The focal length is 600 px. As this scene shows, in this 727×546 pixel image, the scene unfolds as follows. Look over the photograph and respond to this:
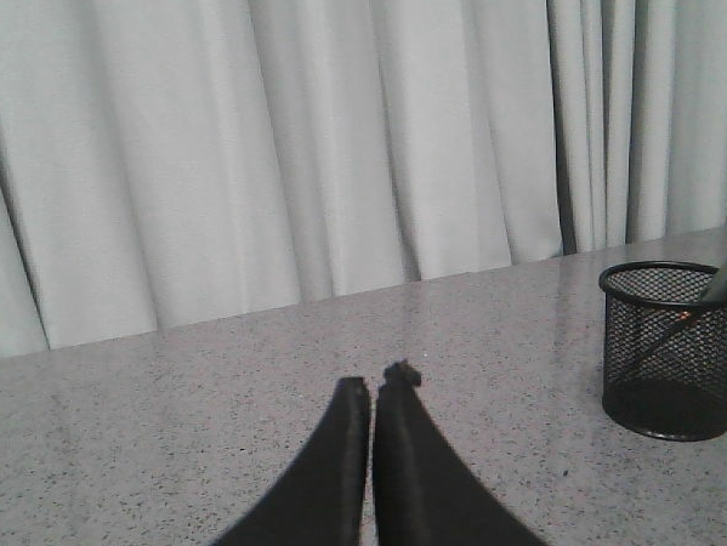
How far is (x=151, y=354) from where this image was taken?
1.949 feet

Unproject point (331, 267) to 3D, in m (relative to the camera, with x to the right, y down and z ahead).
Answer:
(-0.038, -0.007, 0.715)

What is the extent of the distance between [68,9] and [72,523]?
44.2 centimetres

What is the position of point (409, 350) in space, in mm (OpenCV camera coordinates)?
(43, 72, 561)

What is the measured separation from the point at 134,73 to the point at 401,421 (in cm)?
60.7

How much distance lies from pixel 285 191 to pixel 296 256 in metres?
0.079

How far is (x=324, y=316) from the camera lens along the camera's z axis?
25.79 inches

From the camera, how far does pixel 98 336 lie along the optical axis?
2.088 feet

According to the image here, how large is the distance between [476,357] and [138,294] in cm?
36.1

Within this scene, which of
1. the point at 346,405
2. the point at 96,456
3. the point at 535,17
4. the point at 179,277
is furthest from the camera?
the point at 535,17

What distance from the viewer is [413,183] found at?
0.725 meters

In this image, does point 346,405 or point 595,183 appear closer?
point 346,405

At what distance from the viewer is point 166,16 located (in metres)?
0.594

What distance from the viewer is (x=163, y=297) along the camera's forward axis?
2.219ft

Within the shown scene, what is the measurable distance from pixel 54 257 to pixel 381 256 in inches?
13.78

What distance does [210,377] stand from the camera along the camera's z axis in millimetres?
538

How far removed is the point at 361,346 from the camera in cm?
57.5

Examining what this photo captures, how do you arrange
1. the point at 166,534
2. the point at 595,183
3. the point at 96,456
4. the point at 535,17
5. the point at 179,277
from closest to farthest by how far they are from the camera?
1. the point at 166,534
2. the point at 96,456
3. the point at 179,277
4. the point at 535,17
5. the point at 595,183

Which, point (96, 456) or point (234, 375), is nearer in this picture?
point (96, 456)

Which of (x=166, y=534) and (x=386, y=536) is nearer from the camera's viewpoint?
(x=386, y=536)

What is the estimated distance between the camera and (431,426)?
0.306ft

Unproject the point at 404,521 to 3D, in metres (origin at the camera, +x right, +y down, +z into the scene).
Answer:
(0.005, 0.029, 0.072)

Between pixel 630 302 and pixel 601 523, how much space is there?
0.134 m
